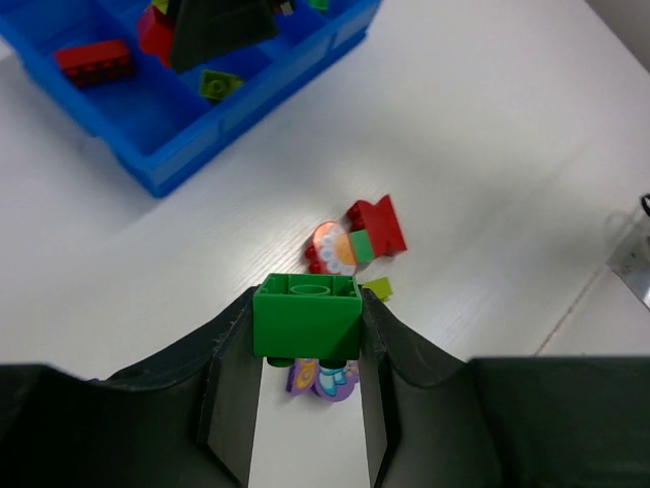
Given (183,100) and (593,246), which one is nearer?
(183,100)

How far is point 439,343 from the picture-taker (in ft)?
1.421

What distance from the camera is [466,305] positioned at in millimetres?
453

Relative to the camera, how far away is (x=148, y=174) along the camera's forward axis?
0.344 m

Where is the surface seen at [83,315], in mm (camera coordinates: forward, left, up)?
(355, 213, -63)

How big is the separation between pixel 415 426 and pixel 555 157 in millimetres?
595

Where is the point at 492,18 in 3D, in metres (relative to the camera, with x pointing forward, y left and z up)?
(0.581, -0.244, 0.329)

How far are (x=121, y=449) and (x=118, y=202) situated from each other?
383 millimetres

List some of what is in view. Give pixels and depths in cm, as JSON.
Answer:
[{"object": "green brick", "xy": [306, 317], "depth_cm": 12.1}]

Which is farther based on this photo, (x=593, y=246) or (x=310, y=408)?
(x=593, y=246)

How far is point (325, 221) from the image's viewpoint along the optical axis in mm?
435

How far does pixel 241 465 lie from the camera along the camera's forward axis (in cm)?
10.3

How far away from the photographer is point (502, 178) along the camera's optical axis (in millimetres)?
510

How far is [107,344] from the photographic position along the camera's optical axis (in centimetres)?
35.4

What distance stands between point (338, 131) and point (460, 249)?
0.198 meters

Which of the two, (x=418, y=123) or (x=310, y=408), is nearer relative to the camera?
(x=310, y=408)

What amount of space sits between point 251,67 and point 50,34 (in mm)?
190

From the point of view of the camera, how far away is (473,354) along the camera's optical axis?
0.439 metres
